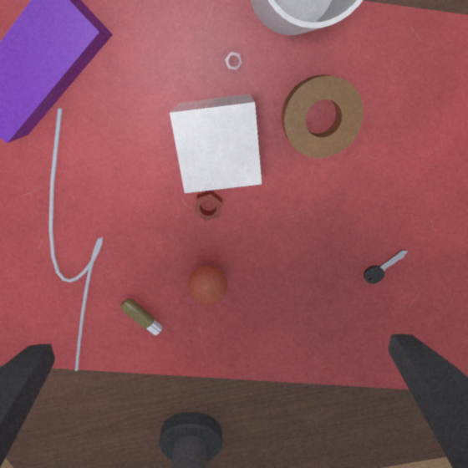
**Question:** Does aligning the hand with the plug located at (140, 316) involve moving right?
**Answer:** no

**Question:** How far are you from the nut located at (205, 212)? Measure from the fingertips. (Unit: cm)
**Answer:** The gap is 25.9 cm.

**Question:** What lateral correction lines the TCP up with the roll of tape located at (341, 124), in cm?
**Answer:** 10.7 cm to the right.

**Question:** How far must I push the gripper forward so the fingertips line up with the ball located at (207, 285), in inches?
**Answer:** It's 8.6 in.

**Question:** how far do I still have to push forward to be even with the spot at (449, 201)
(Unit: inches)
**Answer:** Roughly 10.0 in.

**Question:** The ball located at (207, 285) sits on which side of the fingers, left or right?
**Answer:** Left, that's it.

